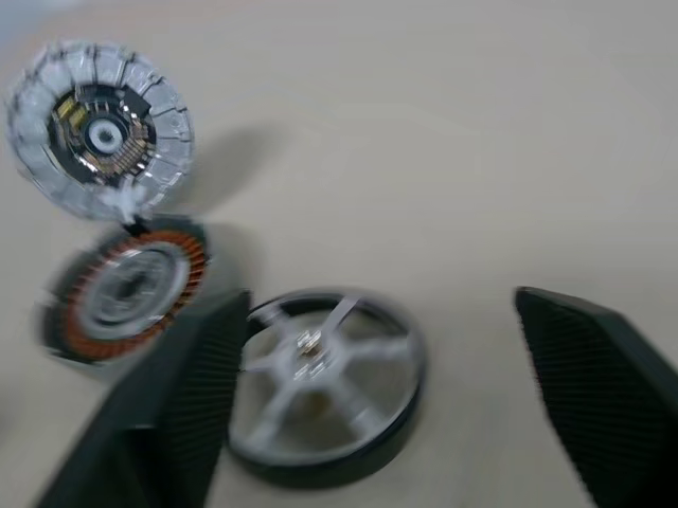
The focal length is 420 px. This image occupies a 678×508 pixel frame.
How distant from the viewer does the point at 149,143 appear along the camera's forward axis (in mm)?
225

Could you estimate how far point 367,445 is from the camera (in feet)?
0.428

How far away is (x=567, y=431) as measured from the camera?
0.081m

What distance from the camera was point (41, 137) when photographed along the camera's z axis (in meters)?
0.211

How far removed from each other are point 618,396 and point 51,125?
256mm

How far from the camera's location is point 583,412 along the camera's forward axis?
0.076 meters

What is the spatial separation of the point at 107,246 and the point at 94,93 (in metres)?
0.080

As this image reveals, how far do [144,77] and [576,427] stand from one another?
0.768 ft

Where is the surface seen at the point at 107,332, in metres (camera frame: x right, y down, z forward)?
(-0.105, 0.036, 0.190)

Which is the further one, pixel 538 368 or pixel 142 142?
pixel 142 142

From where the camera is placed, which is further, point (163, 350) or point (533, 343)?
point (533, 343)

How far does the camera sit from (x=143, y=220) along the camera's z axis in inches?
9.00

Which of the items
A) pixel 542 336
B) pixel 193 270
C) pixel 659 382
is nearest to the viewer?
pixel 659 382

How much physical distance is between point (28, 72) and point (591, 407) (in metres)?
0.258

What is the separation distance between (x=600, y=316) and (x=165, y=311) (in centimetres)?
16.7

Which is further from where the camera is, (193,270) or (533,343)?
(193,270)

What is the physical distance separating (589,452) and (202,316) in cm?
7.4

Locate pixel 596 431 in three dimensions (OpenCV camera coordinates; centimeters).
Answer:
(4.6, 3.1, 7.2)

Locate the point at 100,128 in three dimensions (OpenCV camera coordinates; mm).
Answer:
(-125, -68, 220)

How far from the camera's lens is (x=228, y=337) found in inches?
3.42

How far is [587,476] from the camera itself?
0.075 meters

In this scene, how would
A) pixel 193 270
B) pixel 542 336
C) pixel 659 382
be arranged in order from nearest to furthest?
pixel 659 382
pixel 542 336
pixel 193 270

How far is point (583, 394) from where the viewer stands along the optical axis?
7.6 cm
